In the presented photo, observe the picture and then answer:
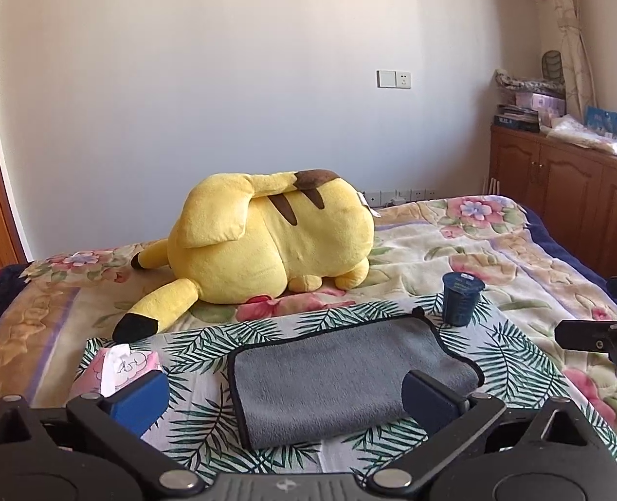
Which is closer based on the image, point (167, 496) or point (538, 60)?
point (167, 496)

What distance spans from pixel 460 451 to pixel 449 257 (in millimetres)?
743

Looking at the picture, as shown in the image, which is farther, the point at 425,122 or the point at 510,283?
the point at 425,122

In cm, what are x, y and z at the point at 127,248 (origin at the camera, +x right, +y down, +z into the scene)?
(-46.1, -1.3, 84.8)

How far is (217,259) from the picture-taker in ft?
1.878

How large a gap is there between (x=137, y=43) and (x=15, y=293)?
1.166 m

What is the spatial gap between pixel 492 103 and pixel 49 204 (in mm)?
2251

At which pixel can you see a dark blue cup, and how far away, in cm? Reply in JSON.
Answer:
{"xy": [460, 298], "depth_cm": 48.8}

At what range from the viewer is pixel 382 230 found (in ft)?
2.912

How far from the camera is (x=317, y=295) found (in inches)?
25.18

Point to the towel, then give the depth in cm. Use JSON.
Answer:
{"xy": [343, 381], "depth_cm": 40.4}

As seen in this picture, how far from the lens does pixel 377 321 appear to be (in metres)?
0.518

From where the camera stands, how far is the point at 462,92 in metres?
1.571

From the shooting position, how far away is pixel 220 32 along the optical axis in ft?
4.226

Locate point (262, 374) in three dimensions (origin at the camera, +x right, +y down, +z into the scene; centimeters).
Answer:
(-5.6, 15.1, 42.1)

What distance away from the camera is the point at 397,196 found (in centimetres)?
173.3

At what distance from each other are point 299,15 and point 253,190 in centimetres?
115.9

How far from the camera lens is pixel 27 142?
4.088ft

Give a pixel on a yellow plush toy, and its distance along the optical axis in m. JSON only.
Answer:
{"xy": [270, 254], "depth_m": 0.611}

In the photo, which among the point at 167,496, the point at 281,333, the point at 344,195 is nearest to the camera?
the point at 167,496
